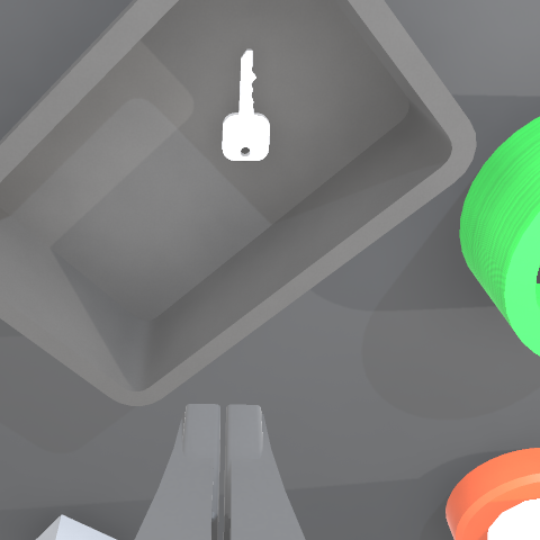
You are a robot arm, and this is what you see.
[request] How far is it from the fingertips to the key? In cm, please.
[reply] Approx. 16.2 centimeters
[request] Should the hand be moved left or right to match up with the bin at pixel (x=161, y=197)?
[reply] Left
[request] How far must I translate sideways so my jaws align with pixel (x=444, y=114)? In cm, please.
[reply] 6.8 centimeters to the right
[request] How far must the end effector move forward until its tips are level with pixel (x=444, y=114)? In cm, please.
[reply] Approx. 11.8 centimeters
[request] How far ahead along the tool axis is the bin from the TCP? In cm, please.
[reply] Approx. 16.4 centimeters
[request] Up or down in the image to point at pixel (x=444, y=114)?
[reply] Up
